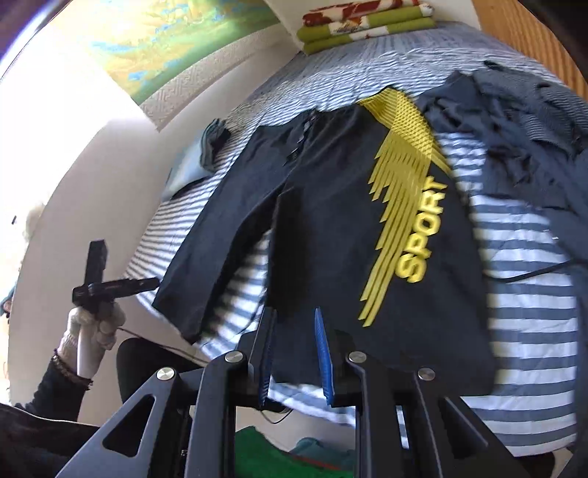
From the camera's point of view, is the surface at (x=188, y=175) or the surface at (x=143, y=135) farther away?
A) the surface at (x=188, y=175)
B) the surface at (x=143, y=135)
B) the surface at (x=143, y=135)
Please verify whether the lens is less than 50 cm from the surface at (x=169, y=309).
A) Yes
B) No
A) Yes
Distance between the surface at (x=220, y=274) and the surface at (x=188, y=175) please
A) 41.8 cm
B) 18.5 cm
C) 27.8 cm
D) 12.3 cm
A) 41.8 cm
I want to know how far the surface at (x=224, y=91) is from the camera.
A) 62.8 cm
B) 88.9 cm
B) 88.9 cm
